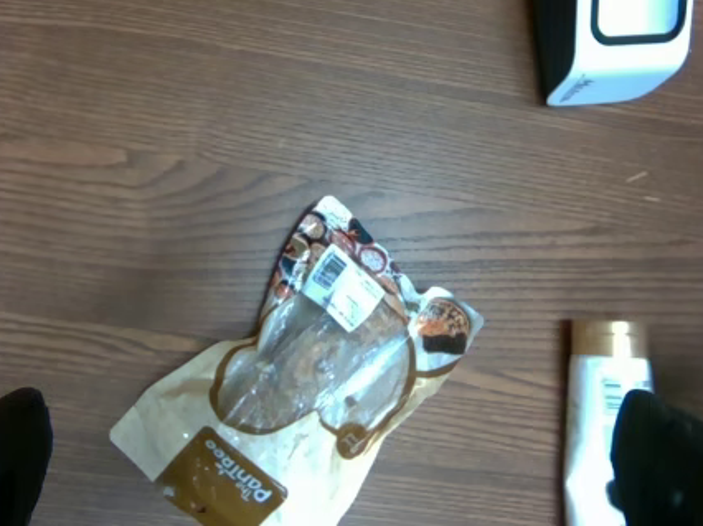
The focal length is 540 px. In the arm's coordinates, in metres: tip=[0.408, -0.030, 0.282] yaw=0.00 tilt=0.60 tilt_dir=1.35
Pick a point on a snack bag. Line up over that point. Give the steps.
Snack bag: at (253, 432)
Going straight down, the gripper lands at: (264, 333)
Gap right in the image ≈ -0.006 m
Gap up in the image ≈ -0.063 m
Image right, in the arm's axes = (cos(yaw), sin(yaw)) = (cos(0.00), sin(0.00)) = (1.000, 0.000)
Image up, in the arm's axes = (-sin(yaw), cos(yaw)) = (0.000, 1.000)
Move = gap right × image right + gap up × image up = -0.006 × (1.000, 0.000) + (-0.063) × (0.000, 1.000) = (-0.006, -0.063) m
Goal = tip + move = (0.408, -0.030) + (-0.006, -0.063) = (0.402, -0.093) m
Length of the move = √((-0.006)² + (-0.063)²) = 0.063 m
Lined up already (within 0.02 m)? 0.063 ≥ 0.02, so no
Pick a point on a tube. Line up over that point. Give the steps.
Tube: at (609, 370)
Going straight down, the gripper lands at: (264, 333)
Gap right in the image ≈ 0.240 m
Gap up in the image ≈ -0.025 m
Image right, in the arm's axes = (cos(yaw), sin(yaw)) = (cos(0.00), sin(0.00)) = (1.000, 0.000)
Image up, in the arm's axes = (-sin(yaw), cos(yaw)) = (0.000, 1.000)
Move = gap right × image right + gap up × image up = 0.240 × (1.000, 0.000) + (-0.025) × (0.000, 1.000) = (0.240, -0.025) m
Goal = tip + move = (0.408, -0.030) + (0.240, -0.025) = (0.648, -0.055) m
Length of the move = √(0.240² + (-0.025)²) = 0.241 m
Lined up already (within 0.02 m)? 0.241 ≥ 0.02, so no
